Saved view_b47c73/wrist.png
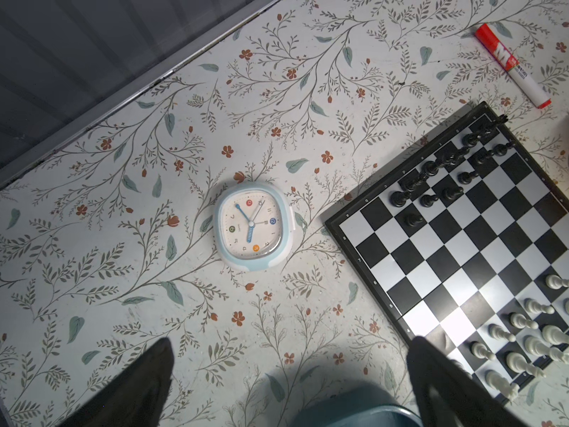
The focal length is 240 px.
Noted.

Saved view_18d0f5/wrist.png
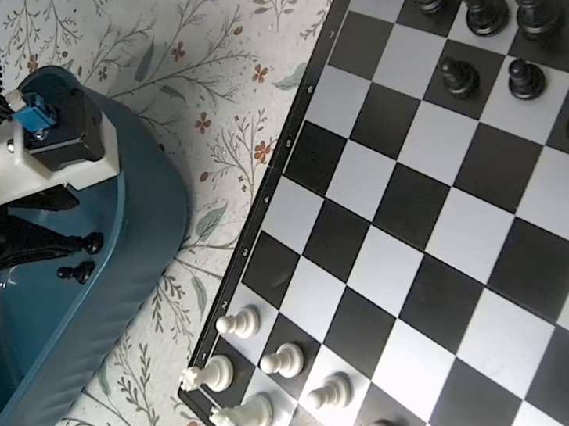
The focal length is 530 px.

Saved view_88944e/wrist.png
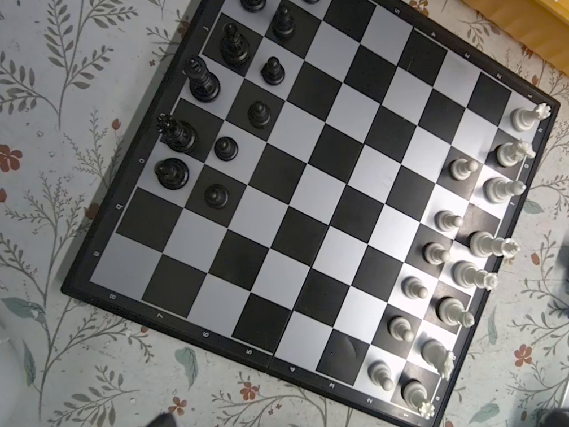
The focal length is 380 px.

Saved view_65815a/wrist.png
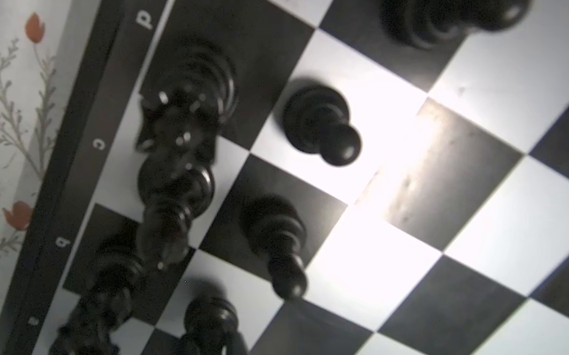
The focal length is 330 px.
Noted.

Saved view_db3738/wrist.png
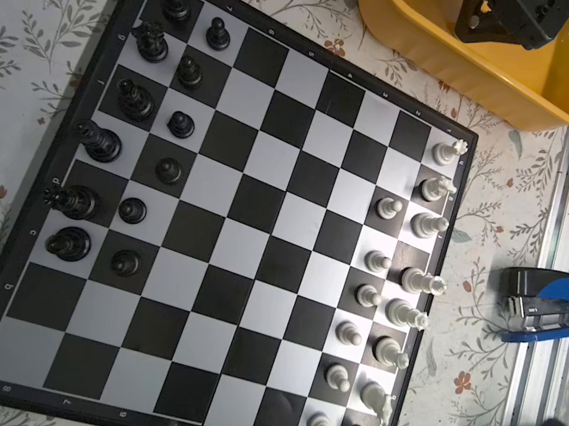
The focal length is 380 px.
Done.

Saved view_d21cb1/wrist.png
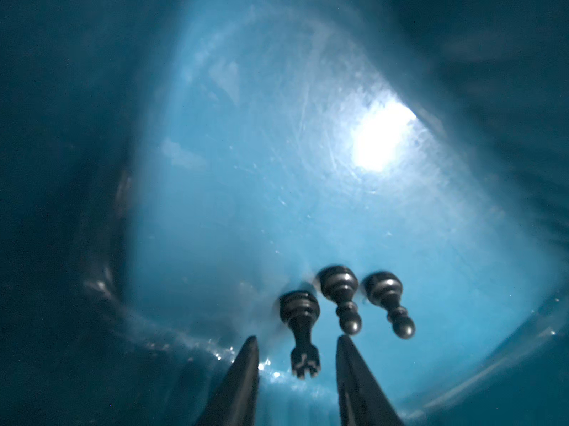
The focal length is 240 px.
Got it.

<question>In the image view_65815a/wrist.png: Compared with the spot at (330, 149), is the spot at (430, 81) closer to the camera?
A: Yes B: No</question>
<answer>B</answer>
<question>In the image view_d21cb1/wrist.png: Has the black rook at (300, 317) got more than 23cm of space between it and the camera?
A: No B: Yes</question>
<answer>A</answer>
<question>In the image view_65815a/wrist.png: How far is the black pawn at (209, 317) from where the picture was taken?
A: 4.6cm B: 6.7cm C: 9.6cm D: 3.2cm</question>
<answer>C</answer>
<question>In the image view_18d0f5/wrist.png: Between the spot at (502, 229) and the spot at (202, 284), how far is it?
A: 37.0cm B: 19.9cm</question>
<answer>B</answer>
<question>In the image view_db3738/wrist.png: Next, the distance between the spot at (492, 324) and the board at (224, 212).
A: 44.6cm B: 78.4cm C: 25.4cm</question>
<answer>C</answer>
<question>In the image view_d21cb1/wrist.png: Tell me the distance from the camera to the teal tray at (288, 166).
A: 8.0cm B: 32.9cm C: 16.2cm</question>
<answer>A</answer>
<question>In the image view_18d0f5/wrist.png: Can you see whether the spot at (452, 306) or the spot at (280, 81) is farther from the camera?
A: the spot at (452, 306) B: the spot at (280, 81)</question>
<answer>B</answer>
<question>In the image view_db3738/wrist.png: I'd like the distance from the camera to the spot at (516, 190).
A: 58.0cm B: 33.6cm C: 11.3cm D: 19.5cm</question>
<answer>B</answer>
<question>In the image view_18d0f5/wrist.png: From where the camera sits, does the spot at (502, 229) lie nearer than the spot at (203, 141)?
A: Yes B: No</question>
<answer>A</answer>
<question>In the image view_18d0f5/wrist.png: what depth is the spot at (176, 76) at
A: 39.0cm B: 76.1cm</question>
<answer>A</answer>
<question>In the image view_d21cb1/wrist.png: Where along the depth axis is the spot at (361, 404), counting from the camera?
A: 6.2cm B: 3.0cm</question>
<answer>A</answer>
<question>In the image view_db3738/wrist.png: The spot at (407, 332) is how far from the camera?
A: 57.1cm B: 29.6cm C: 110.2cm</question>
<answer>B</answer>
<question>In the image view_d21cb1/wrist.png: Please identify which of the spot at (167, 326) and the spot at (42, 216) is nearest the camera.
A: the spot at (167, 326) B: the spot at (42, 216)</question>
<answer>B</answer>
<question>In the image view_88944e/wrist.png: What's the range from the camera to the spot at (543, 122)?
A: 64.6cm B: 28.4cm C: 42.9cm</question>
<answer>B</answer>
